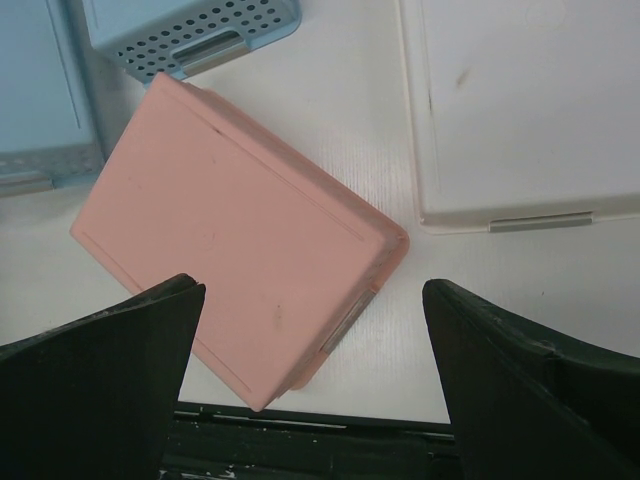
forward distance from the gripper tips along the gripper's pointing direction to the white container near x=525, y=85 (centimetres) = 18
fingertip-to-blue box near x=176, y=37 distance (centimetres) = 35
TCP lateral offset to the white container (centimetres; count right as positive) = +15
